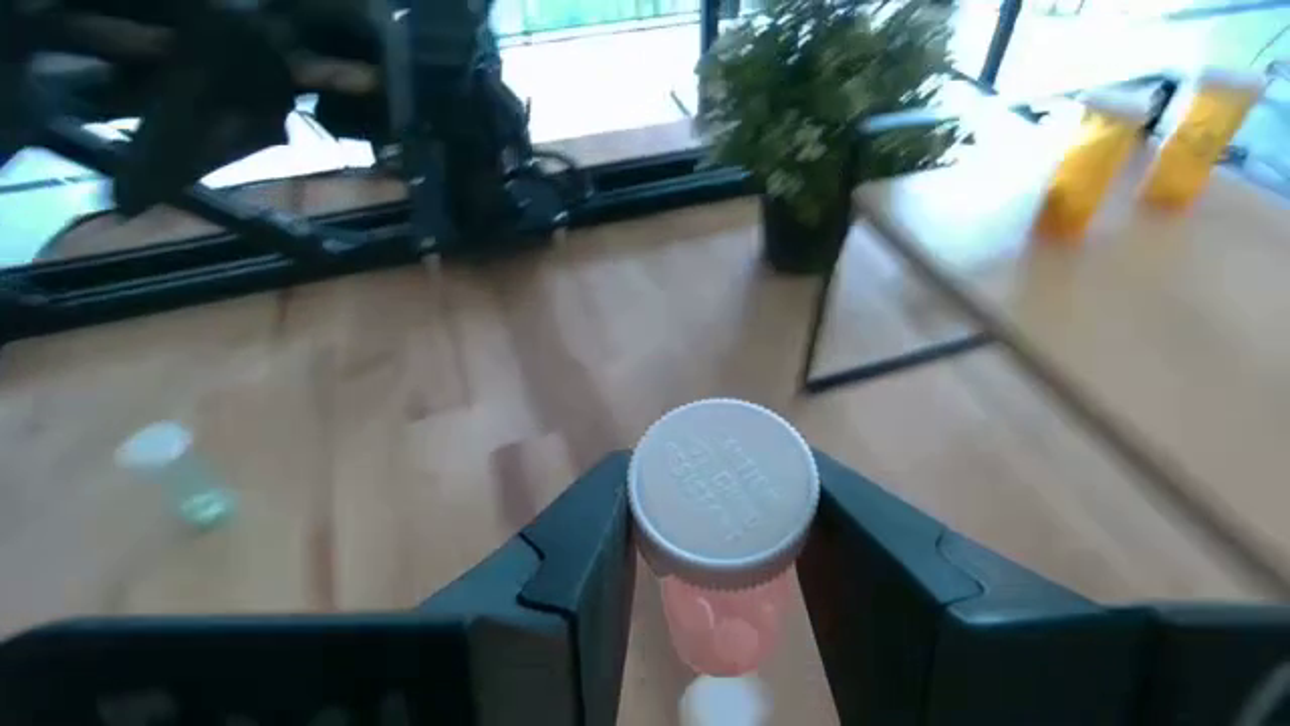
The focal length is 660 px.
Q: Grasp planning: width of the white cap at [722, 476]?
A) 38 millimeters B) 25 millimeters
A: B
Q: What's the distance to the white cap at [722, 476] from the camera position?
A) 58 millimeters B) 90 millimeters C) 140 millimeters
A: B
